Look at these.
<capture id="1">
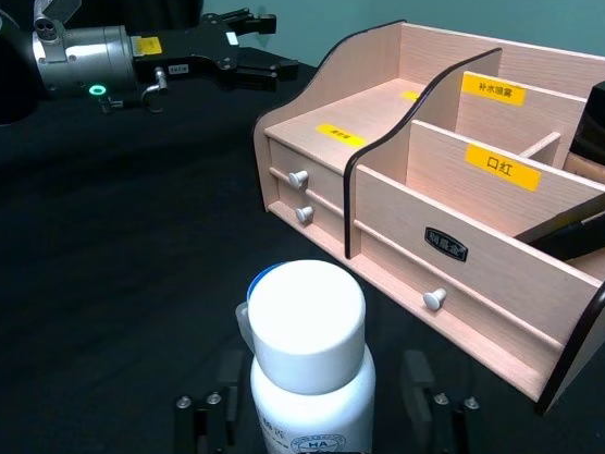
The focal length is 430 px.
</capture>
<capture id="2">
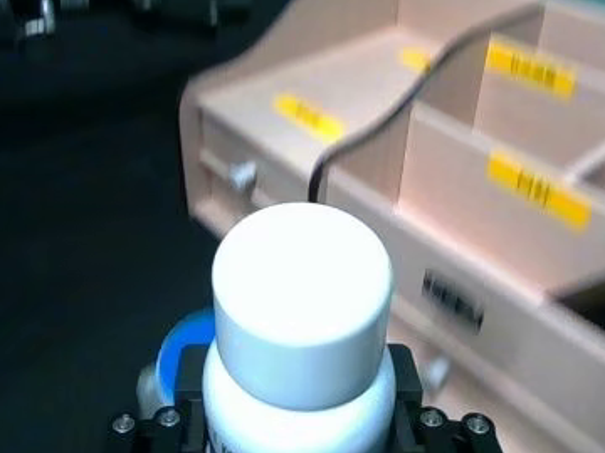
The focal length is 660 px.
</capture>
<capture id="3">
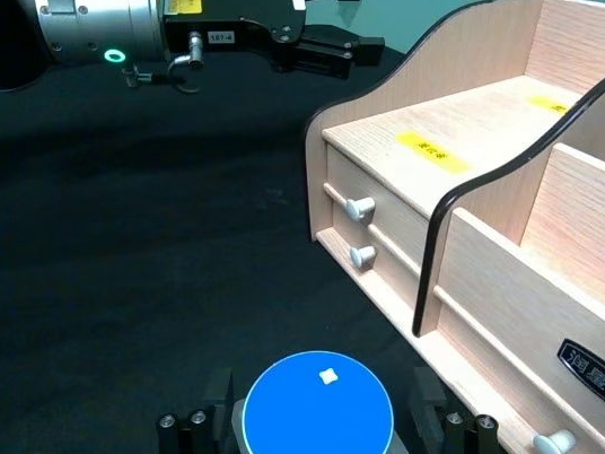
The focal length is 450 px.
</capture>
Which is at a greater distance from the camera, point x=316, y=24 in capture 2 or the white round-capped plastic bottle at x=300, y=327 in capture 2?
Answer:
Point x=316, y=24 in capture 2
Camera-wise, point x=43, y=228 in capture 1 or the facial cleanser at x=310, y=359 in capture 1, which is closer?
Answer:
The facial cleanser at x=310, y=359 in capture 1
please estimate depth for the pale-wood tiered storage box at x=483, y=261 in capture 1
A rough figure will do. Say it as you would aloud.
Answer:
Twenty-four centimetres
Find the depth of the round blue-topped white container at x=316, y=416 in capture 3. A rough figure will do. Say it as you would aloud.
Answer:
Fifteen centimetres
